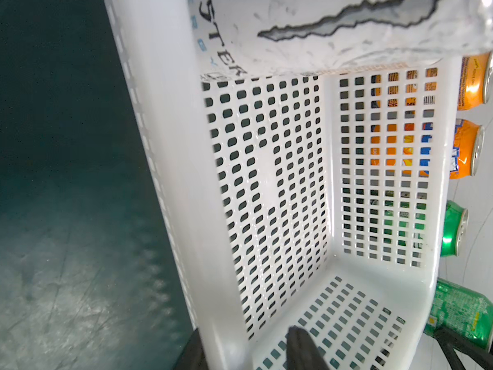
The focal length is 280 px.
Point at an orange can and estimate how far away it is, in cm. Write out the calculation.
Position in the image: (470, 133)
Edge pixels: (464, 176), (470, 121)
Apparent size = sqrt((470 - 464)^2 + (176 - 121)^2) = 55 px
Real size ≈ 5.6 cm
Distance from the camera = focal length * real size / apparent size = 280 * 5.6 / 55 = 28.5 cm
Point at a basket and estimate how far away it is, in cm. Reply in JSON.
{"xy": [301, 171], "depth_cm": 25.5}
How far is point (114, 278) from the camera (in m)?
0.15
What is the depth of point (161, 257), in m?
0.17
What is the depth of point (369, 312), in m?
0.30
